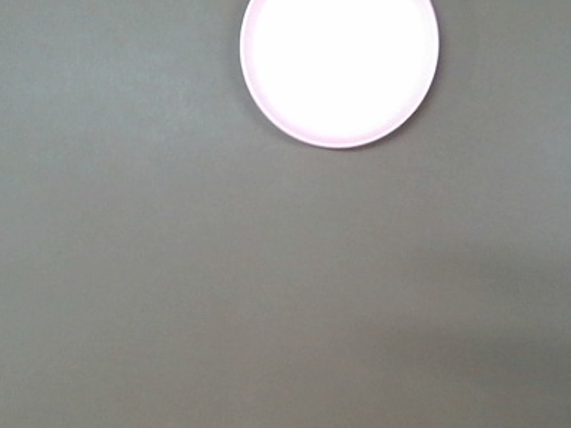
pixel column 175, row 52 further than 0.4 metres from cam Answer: yes
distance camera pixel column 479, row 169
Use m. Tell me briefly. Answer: 0.609 metres, roughly.
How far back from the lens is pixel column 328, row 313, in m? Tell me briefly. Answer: Approximately 0.639 metres.
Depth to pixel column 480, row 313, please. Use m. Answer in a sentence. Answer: I'd estimate 0.621 metres.
